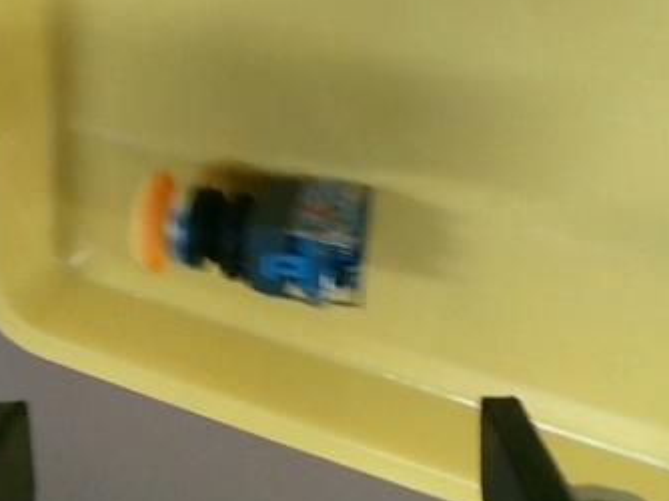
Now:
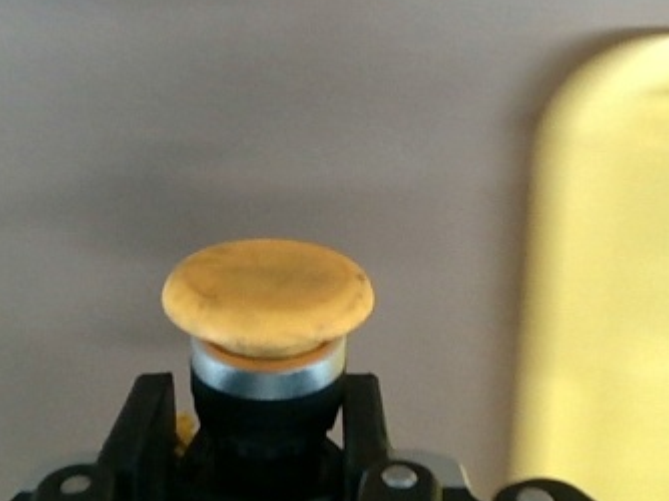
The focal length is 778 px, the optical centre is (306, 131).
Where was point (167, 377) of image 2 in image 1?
on the gripper
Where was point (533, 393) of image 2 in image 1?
out of view
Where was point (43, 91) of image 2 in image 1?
out of view
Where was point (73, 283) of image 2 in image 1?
out of view
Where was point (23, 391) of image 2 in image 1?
out of view
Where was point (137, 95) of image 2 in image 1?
out of view
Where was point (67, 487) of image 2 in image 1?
on the gripper
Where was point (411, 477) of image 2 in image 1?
on the gripper
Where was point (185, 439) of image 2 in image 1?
on the gripper
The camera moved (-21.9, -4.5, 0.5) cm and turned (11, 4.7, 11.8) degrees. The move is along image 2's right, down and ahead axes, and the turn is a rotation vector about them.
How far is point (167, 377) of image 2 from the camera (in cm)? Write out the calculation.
Match in image 1: it moves with the camera, so can't triangulate
Depth ≈ 15.6 cm
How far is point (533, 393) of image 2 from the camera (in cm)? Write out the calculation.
Match in image 1: out of view, so can't triangulate
Depth ≈ 25.0 cm
